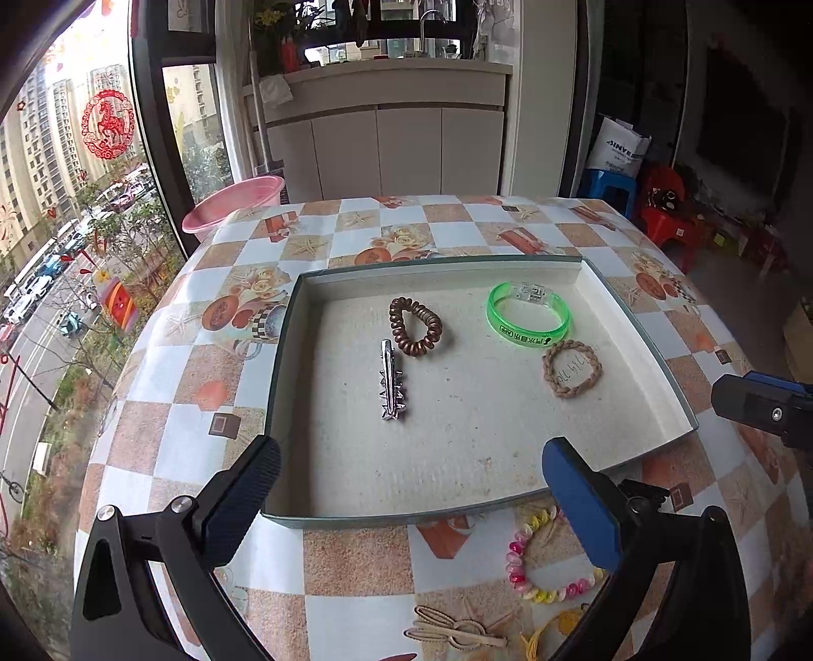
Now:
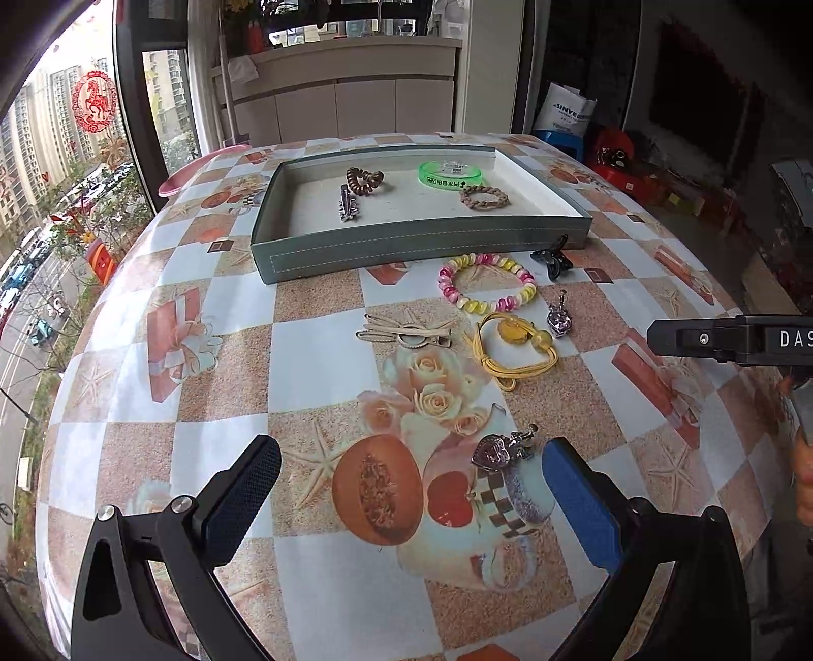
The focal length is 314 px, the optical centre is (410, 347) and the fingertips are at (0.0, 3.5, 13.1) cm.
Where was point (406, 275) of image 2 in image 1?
[467, 543]
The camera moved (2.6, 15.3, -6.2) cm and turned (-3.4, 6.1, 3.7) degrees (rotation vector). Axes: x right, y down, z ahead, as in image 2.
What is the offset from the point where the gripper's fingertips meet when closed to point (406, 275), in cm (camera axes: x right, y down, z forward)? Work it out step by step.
Match in image 1: (467, 543)
Lens distortion: too large to triangulate
Estimated depth ≈ 22.5 cm
Right of the camera = (x − centre x) × depth ÷ focal length = (406 − 410) × 22.5 ÷ 314 = -0.3 cm
Down from the camera = (y − centre y) × depth ÷ focal length = (275 − 347) × 22.5 ÷ 314 = -5.2 cm
Offset = (right, down, depth) − fingertips = (-0.3, -5.2, 22.5) − (0.0, 3.5, 13.1) = (-0.3, -8.7, 9.4) cm
Would closing now pinch that exact spot? no
